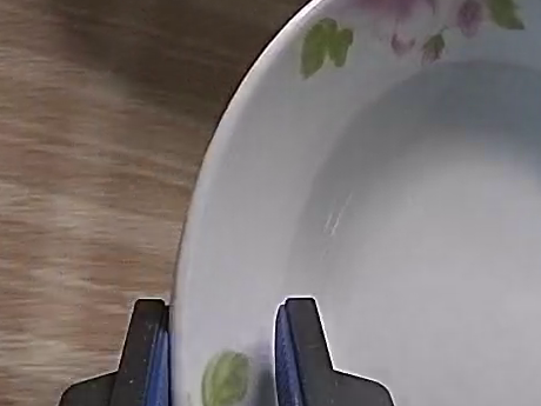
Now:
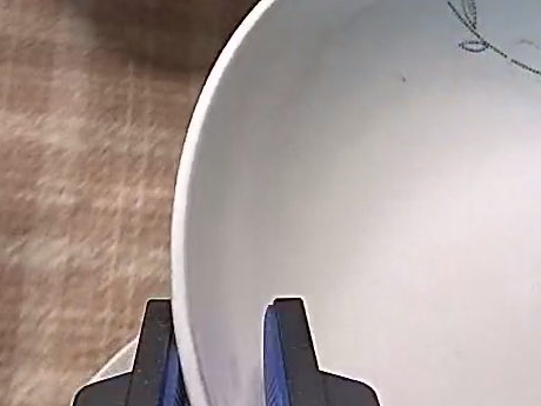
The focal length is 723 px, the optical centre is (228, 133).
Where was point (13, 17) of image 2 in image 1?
out of view
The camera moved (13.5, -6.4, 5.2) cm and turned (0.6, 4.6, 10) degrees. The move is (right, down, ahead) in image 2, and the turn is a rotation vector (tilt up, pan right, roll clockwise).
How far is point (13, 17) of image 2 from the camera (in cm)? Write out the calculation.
In image 1: out of view, so can't triangulate
Depth ≈ 23.6 cm
